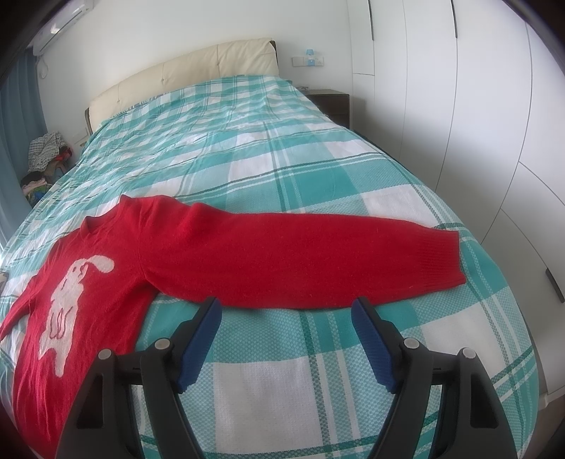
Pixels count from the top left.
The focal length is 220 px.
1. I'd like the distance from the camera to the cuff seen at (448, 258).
The depth of the cuff seen at (448, 258) is 16.9 centimeters.
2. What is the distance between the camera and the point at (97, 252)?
The camera depth at the point at (97, 252) is 25.2 centimeters.
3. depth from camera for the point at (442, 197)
The camera sees the point at (442, 197) at a depth of 85.8 centimeters.
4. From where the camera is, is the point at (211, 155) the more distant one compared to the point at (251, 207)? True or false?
True
